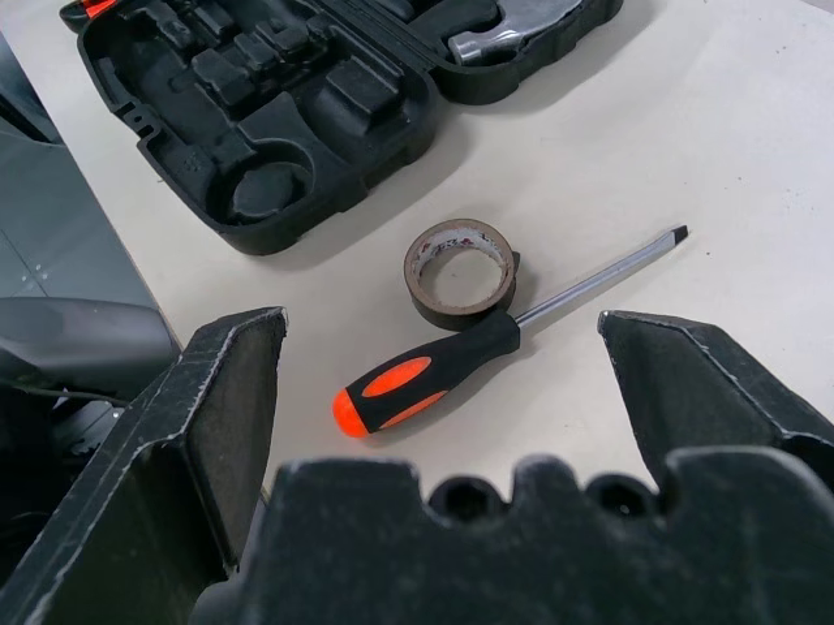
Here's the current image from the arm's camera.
the tape roll width across	0.048 meters.
